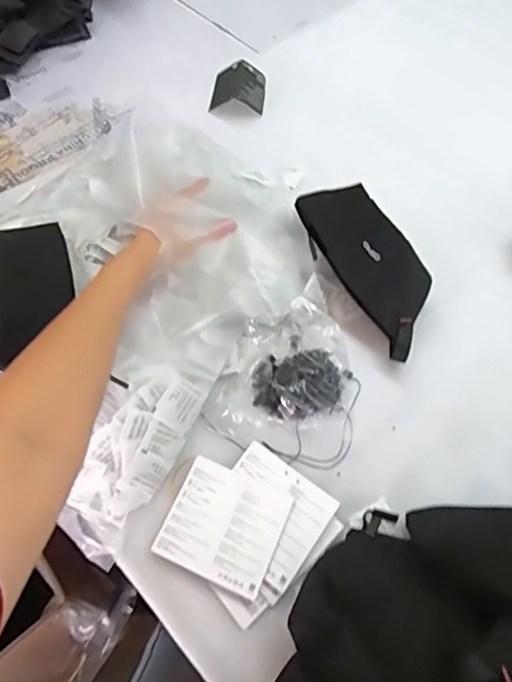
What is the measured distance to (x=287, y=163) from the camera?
708mm

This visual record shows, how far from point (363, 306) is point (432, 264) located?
110 mm

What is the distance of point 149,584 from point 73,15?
2.947ft

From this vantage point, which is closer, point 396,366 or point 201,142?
point 396,366

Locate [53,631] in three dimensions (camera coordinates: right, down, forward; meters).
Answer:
(-0.232, 0.332, 0.643)

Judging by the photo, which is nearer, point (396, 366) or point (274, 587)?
point (274, 587)

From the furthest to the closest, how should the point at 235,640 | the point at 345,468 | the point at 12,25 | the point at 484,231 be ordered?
the point at 12,25, the point at 484,231, the point at 345,468, the point at 235,640

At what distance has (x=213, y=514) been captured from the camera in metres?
0.493

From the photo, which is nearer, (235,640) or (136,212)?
(235,640)

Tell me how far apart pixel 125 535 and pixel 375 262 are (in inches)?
14.71

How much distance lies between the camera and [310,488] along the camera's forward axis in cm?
50.3

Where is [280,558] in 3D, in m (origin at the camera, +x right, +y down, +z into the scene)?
(0.022, 0.188, 0.473)

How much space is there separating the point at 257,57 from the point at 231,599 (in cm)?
77.0

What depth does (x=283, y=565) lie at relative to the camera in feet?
1.544

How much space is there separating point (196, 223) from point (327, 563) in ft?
1.121

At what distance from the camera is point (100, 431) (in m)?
0.481

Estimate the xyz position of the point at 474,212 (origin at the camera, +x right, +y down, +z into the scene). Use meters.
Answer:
(0.286, -0.168, 0.663)

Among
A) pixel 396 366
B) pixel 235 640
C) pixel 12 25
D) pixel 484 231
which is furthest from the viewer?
pixel 12 25

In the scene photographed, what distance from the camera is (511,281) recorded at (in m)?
0.605

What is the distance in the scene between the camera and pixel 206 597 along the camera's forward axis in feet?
1.557

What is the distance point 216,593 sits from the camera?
47.4cm

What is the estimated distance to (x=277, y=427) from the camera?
533 mm

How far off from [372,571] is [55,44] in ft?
2.986
